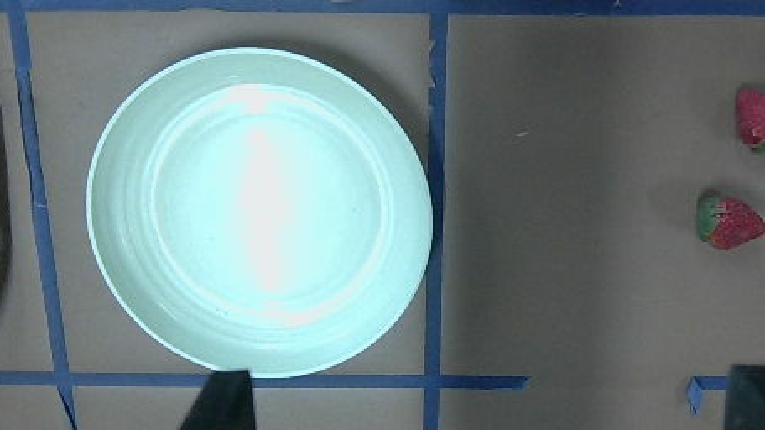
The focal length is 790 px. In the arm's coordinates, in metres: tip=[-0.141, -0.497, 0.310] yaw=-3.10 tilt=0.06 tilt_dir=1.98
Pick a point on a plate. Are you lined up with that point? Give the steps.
Plate: pixel (259, 209)
Going straight down, the gripper lands at: (451, 128)
Error right in the picture: about -0.115 m
Error up in the picture: about -0.045 m
Picture right, in the arm's axes = (cos(yaw), sin(yaw)) = (cos(-3.10), sin(-3.10)) = (-0.999, -0.042)
Picture up, in the arm's axes = (-sin(yaw), cos(yaw)) = (0.042, -0.999)
Move = error right * picture right + error up * picture up = -0.115 * (-0.999, -0.042) + (-0.045) * (0.042, -0.999) = (0.113, 0.050) m
Goal = tip + move = (-0.141, -0.497) + (0.113, 0.050) = (-0.028, -0.447) m
Length of the move = sqrt(0.113^2 + 0.050^2) = 0.124 m
Lined up (within 0.02 m)? 0.124 >= 0.02, so no
